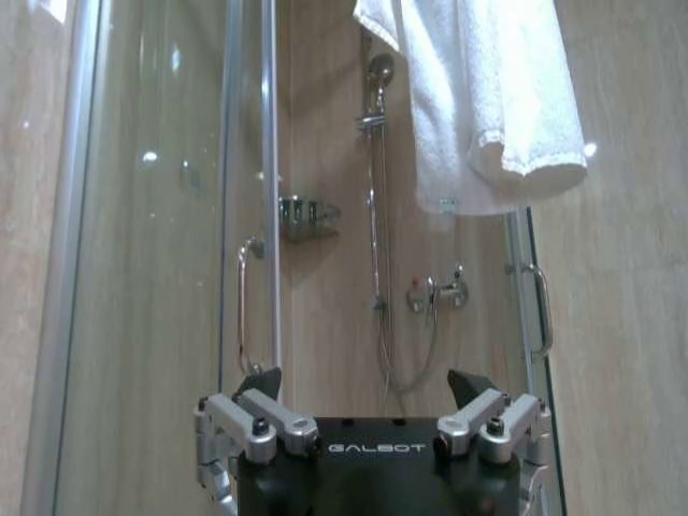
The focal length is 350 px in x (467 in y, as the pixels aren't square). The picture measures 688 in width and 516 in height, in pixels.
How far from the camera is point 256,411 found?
0.465ft

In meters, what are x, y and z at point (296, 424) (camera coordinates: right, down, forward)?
(-0.021, 0.044, 0.130)

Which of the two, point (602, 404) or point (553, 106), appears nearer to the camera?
point (553, 106)

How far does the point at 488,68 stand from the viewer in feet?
1.51

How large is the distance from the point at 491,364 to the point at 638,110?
0.69m

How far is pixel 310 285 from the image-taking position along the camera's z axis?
1.31m

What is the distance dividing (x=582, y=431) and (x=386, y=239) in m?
0.70

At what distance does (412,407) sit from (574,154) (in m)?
0.78

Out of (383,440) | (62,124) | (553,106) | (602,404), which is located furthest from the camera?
(602,404)

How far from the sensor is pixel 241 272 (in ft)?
1.59

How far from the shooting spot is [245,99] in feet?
1.76

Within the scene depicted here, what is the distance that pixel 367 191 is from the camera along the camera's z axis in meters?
1.29

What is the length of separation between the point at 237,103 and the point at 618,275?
40.11 inches

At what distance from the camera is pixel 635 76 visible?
1011 millimetres

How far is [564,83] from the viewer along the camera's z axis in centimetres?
49.3

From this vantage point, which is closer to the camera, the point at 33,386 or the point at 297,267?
the point at 33,386

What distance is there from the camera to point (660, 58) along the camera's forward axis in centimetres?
99.5

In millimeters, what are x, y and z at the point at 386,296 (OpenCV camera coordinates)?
(121, 77, 1197)

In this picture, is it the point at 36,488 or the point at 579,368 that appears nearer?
the point at 36,488

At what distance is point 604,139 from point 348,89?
879mm

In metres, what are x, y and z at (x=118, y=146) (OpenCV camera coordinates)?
(-0.425, -0.164, 0.629)

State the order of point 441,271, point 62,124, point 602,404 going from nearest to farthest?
1. point 62,124
2. point 602,404
3. point 441,271

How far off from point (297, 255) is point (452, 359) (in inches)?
25.23
